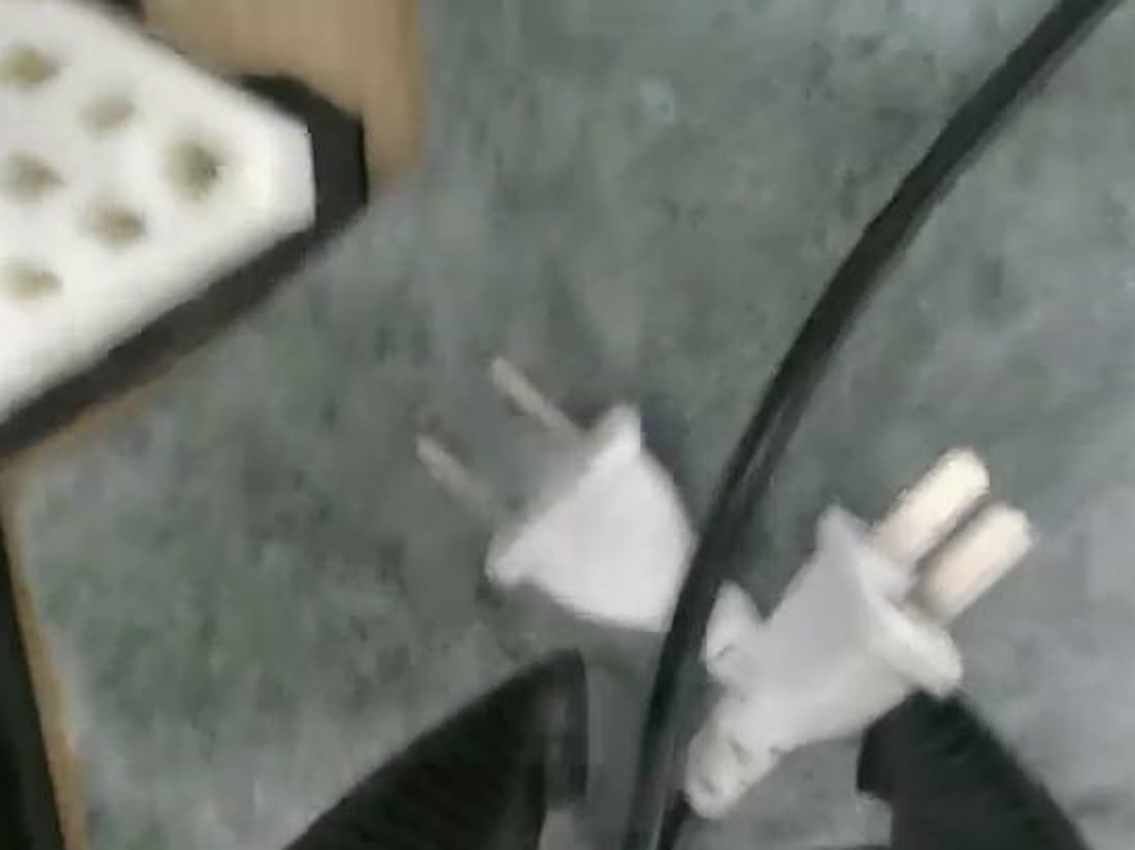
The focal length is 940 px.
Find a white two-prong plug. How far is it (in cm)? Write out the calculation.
Position in the image: (855, 639)
Opposite edges: (724, 689), (1027, 525)
Size in pixels = √((1027 − 724)² + (689 − 525)²) = 345 px
True size ≈ 4.8 cm
Depth = focal length × true size ÷ size in pixels = 940 × 4.8 ÷ 345 = 13.1 cm
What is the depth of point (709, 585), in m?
0.13
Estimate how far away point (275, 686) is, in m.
0.14
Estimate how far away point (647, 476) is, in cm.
12.2
